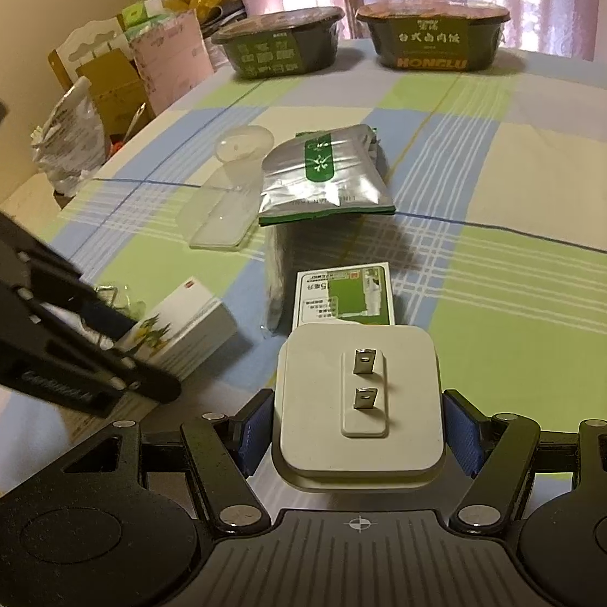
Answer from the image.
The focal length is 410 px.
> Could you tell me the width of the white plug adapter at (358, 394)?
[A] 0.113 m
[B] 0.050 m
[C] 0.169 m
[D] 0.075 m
B
